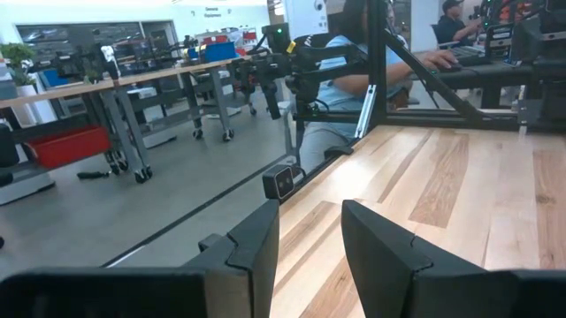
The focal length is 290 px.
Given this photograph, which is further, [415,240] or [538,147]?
[538,147]

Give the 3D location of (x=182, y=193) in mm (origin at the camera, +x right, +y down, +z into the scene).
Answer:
(-829, 269, 2342)

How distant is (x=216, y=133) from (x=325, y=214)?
3.622m

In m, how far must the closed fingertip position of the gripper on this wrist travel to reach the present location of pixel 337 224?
0.302

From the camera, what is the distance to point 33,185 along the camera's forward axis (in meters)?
2.859

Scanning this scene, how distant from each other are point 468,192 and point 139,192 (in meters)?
2.612

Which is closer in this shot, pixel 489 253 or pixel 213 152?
pixel 489 253

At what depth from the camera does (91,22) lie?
12.969 feet

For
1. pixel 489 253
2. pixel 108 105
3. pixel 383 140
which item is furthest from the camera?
pixel 108 105

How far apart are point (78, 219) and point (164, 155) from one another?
4.356 ft

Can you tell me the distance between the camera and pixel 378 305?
0.075 m

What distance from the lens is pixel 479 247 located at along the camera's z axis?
0.317 meters

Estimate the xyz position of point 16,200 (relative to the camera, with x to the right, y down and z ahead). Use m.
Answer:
(-2.606, 0.388, 2.760)

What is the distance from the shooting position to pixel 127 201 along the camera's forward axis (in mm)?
2360

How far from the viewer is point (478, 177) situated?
453 millimetres

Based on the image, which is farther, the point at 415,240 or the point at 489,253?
the point at 489,253

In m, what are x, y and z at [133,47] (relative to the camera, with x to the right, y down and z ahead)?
(-1.579, -1.202, 2.991)

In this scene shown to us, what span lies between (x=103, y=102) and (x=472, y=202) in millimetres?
2958

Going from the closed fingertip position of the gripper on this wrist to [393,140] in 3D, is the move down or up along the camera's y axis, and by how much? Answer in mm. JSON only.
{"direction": "up", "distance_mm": 64}

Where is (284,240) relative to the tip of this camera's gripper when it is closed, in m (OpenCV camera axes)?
(-0.010, 0.088, 0.272)

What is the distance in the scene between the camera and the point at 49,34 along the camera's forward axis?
3824 millimetres

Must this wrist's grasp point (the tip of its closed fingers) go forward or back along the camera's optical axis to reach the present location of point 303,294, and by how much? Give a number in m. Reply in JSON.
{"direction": "forward", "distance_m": 0.186}

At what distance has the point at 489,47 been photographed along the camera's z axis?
492mm

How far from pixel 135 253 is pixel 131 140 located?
1.445 meters

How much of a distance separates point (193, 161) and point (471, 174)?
2853mm

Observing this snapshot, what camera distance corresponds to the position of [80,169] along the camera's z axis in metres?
3.432

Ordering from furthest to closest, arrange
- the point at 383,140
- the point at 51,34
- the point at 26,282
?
1. the point at 51,34
2. the point at 383,140
3. the point at 26,282
